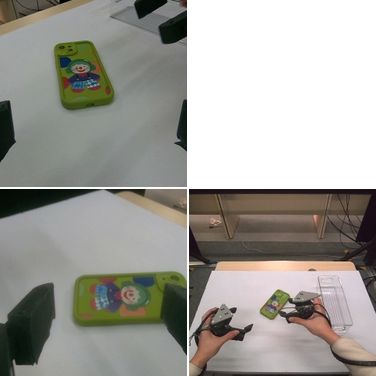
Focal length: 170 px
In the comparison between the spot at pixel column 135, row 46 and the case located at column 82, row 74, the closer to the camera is the case located at column 82, row 74.
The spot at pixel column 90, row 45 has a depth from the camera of 12.8 in.
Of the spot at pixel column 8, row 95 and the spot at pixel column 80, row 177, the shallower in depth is the spot at pixel column 80, row 177.
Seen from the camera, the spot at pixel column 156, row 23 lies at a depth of 15.9 in.
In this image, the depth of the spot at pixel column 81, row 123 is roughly 8.6 in.
